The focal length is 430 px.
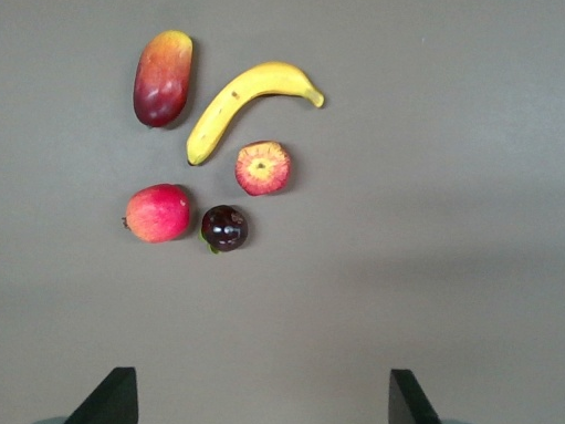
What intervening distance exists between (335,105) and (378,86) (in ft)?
0.20

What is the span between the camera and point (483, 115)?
0.56m

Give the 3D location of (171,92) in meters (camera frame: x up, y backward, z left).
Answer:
(0.146, -0.533, 0.135)

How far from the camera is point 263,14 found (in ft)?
1.85

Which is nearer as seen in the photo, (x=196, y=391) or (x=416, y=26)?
(x=416, y=26)

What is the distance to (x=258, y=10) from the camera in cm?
56.4

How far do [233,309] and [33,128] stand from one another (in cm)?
37.3

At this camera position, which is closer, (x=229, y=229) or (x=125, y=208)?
(x=229, y=229)

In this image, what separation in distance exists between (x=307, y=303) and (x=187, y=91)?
0.33 metres

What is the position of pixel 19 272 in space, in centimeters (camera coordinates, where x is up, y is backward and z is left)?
(-8.8, -61.9, 38.1)

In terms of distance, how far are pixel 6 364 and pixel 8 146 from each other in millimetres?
323

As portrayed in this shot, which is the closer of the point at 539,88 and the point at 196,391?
the point at 539,88

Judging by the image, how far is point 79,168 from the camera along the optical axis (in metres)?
0.60

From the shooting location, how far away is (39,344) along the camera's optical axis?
0.63 m

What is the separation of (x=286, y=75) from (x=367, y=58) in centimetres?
11.2

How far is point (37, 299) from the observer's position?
0.62 m

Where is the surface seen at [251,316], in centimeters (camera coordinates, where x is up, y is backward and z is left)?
(-14.8, -60.3, 4.4)

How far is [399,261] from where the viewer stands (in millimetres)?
581

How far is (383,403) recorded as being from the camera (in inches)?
23.67

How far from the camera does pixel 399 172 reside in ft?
1.87

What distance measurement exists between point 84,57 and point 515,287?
66.1 cm
